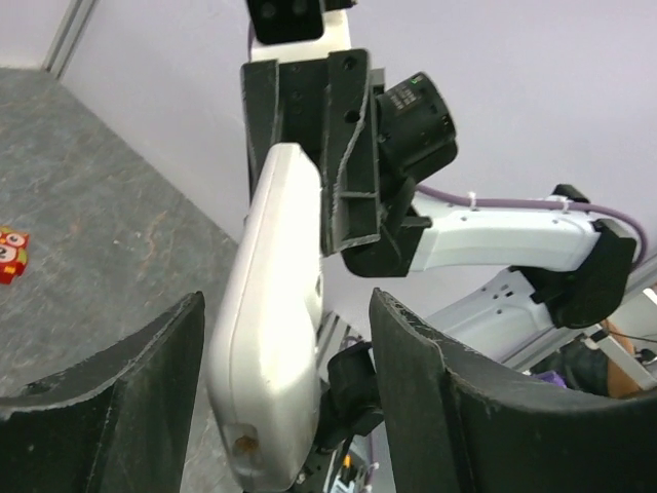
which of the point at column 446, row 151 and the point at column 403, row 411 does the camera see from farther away The point at column 446, row 151
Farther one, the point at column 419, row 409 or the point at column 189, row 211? The point at column 189, row 211
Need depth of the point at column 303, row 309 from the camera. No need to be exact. 11 centimeters
